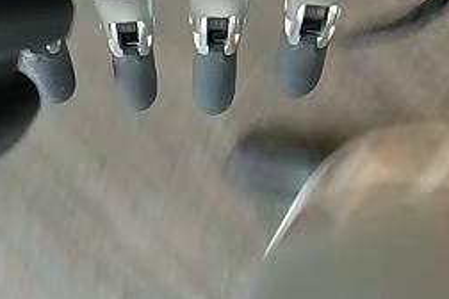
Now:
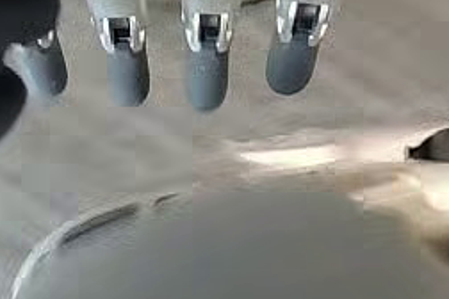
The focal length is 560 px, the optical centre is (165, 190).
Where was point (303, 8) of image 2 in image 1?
on the gripper
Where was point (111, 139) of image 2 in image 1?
out of view
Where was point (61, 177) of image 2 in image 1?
out of view
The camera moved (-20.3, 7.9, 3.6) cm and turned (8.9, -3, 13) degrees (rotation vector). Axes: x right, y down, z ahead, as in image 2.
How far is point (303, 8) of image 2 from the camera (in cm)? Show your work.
In image 1: it moves with the camera, so can't triangulate
Estimated depth ≈ 17.0 cm
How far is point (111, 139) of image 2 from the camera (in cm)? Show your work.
In image 1: out of view, so can't triangulate
Estimated depth ≈ 62.6 cm
